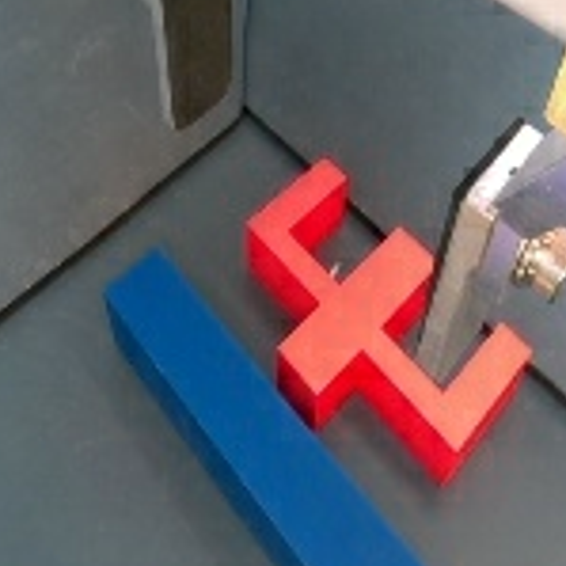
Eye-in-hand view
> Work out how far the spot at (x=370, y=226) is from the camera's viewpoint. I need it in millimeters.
398
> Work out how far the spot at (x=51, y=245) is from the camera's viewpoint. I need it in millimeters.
365
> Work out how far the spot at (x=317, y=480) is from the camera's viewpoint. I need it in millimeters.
270
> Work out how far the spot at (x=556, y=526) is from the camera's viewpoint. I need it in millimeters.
299
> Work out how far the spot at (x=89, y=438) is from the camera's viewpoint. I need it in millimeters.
318
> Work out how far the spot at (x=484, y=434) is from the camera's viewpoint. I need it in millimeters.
324
